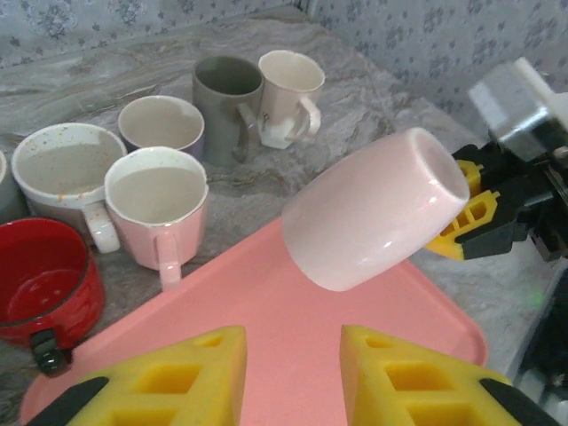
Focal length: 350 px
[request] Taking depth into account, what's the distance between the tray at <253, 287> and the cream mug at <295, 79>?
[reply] 27.7cm or so.
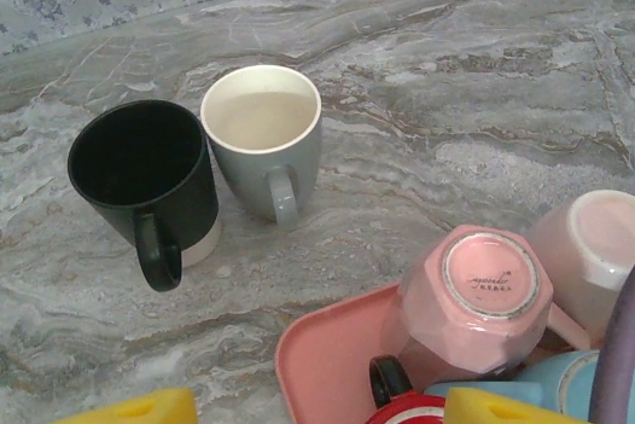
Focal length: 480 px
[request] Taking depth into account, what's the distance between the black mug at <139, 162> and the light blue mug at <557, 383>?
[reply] 29.4cm or so.
